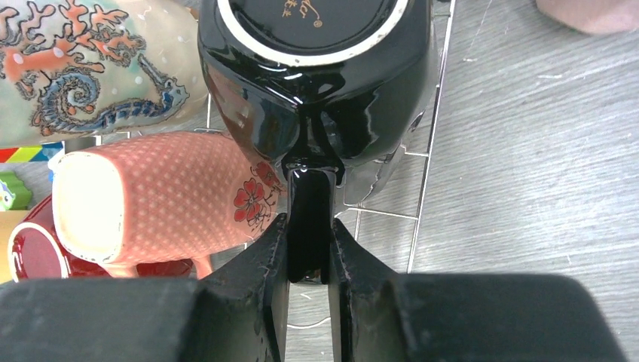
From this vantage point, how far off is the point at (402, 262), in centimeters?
24.6 cm

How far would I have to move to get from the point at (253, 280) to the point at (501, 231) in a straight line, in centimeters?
19.8 cm

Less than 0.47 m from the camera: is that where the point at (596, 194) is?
yes

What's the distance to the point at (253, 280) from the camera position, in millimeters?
78 mm

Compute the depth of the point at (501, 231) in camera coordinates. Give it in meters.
0.218 m

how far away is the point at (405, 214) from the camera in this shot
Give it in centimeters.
24.1 cm

